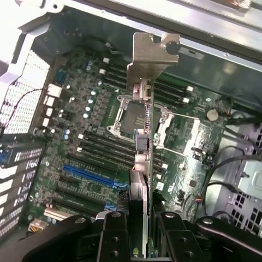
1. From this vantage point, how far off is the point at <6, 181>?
0.28 meters
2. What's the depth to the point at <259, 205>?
0.32 meters
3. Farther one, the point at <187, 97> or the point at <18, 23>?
The point at <187, 97>
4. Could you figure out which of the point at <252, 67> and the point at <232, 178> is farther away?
The point at <232, 178>
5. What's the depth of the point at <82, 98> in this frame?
0.37 meters
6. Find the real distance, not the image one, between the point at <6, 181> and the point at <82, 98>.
0.17 meters
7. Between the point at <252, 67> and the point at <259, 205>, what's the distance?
0.21 meters
